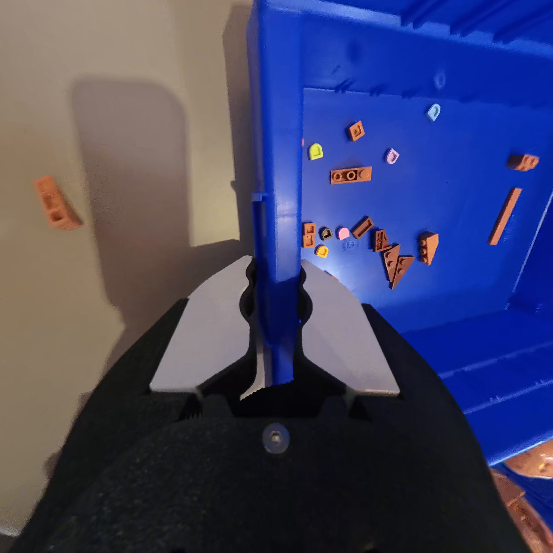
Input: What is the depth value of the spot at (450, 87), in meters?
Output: Approx. 0.138 meters
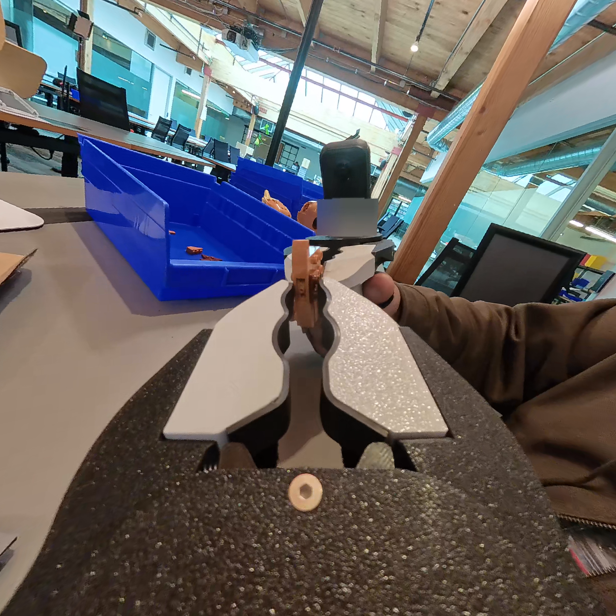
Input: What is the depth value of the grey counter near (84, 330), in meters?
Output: Approx. 0.217 meters
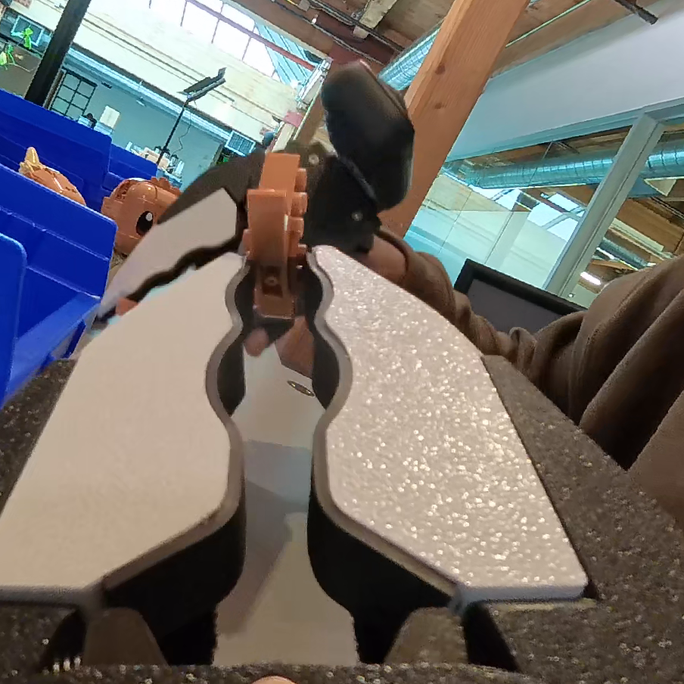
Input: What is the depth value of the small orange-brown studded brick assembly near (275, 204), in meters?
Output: Approx. 0.123 meters
